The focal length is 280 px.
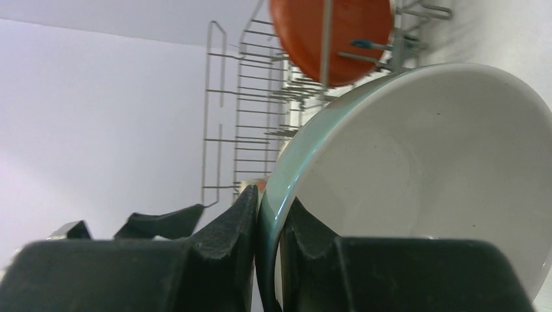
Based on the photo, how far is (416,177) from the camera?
0.185 meters

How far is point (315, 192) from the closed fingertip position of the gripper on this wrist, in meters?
0.034

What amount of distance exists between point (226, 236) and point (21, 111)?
908 millimetres

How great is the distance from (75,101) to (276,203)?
2.804ft

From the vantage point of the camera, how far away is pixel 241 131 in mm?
876

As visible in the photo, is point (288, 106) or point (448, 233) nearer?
point (448, 233)

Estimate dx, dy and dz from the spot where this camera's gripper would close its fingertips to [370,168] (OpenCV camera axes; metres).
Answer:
(0.064, -0.010, 0.028)

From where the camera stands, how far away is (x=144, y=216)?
43.8cm

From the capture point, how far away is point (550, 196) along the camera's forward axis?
6.17 inches

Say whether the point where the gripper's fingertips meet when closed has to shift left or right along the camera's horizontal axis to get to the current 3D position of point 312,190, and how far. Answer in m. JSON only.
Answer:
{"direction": "right", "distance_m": 0.025}

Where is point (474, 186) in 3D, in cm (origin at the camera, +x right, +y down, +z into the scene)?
(12.7, 2.0, 17.7)

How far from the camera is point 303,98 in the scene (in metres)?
0.647

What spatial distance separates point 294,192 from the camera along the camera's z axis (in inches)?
4.14

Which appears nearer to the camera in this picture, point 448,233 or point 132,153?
point 448,233

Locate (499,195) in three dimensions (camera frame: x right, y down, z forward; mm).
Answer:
(138, 24, 171)

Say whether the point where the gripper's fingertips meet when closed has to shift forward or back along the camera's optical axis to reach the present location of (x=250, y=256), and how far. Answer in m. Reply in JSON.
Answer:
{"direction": "back", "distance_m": 0.053}

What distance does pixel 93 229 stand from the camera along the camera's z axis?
727 mm

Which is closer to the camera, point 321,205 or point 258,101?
point 321,205

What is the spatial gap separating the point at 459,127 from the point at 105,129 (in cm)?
83.1

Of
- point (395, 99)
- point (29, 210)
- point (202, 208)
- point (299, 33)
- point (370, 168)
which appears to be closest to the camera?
point (395, 99)

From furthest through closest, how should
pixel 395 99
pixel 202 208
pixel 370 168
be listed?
1. pixel 202 208
2. pixel 370 168
3. pixel 395 99

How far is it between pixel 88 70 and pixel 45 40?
0.128m

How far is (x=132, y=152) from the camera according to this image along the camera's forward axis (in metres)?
0.779

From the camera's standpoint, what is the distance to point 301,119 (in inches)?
27.58

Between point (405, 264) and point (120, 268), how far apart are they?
0.032 m

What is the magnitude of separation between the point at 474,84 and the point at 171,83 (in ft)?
2.694

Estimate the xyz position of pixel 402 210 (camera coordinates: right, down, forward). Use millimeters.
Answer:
(86, 37, 188)
